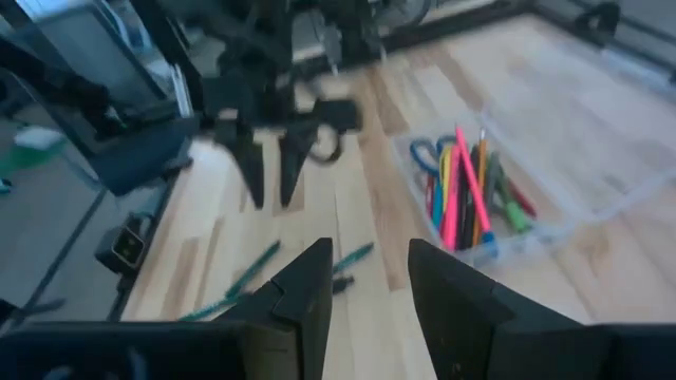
Q: I need the actual distance from the point at column 297, row 121 to the point at column 300, row 93, not the on-screen one. Answer in millimeters. Number only.
A: 414
Q: I need the actual distance from the point at column 85, row 308 to the point at column 442, row 118, not the on-screen one. Answer in millimeters. Number only.
A: 1757
Q: I need the actual distance from the point at column 143, row 184 to the point at column 36, row 233, not the on-screen one. Answer in millimeters. Number only.
A: 1174
Q: Does the point at column 36, row 233 lie beyond 5000 millimetres of the camera? Reply YES or NO.
A: NO
Q: the point at column 297, row 121 further than 780 millimetres from cam
Reply YES or NO.
A: NO
Q: What's the extra depth of the point at column 442, row 118 beyond the point at column 286, row 226, in millimeters? Number only.
A: 81
